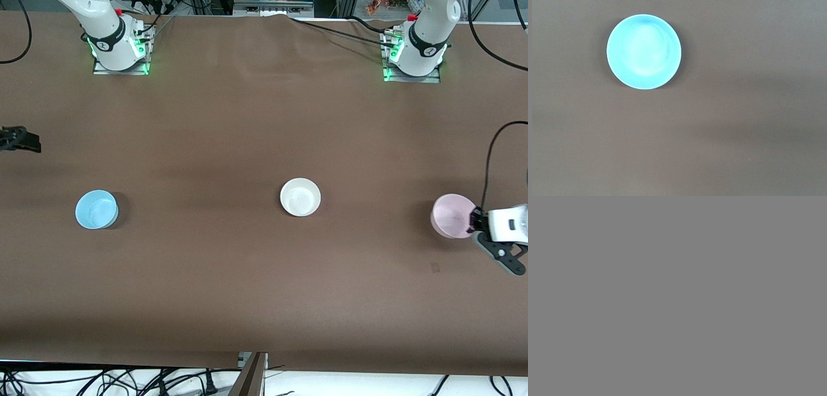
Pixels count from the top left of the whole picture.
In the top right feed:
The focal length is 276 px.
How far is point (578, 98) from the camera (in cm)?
50.9
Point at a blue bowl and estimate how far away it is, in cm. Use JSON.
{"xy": [645, 51], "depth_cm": 47.6}
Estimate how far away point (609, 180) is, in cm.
57.4
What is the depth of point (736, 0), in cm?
44.9
